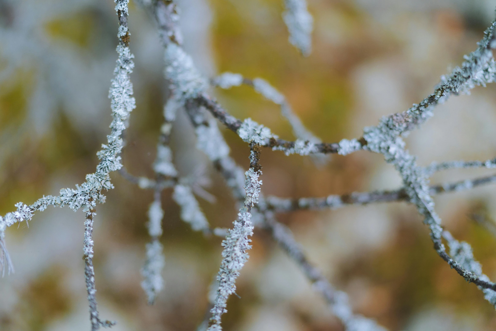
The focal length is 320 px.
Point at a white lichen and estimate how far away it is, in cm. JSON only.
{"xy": [153, 270], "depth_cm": 19.2}
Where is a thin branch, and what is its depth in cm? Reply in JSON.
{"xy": [275, 140], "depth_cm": 15.0}
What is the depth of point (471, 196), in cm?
27.2
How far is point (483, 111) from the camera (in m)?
0.284
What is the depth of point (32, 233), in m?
0.273
